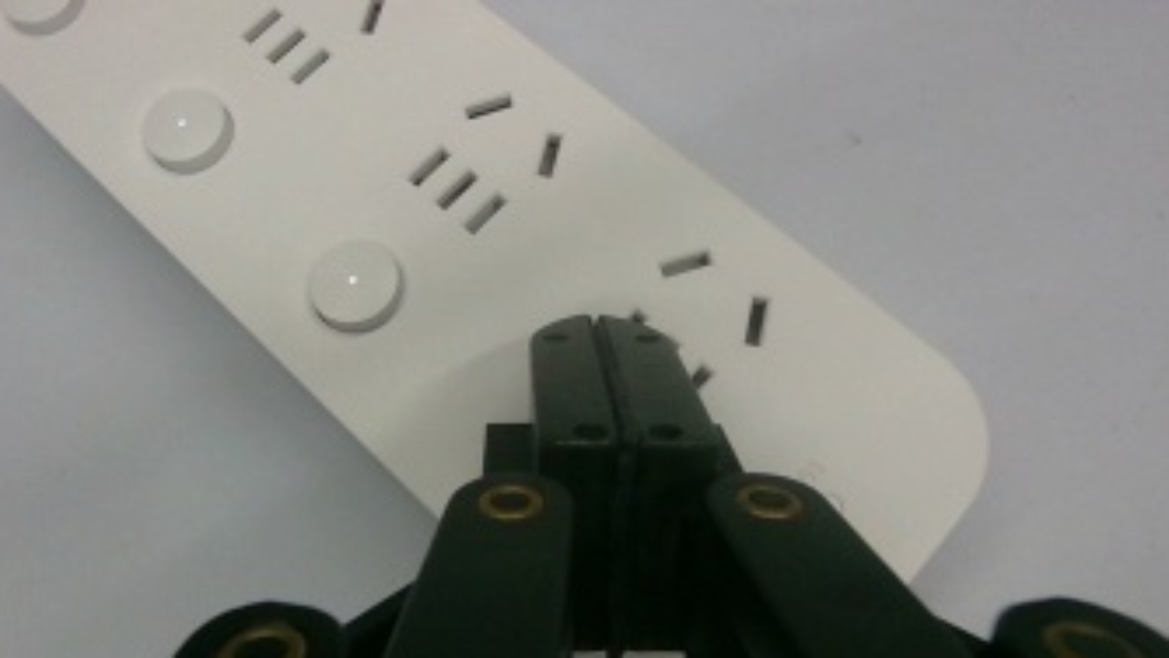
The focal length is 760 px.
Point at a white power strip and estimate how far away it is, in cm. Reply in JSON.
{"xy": [323, 194], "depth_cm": 12.7}
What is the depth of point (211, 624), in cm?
6.4
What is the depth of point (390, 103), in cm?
13.0
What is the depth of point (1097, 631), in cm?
6.1
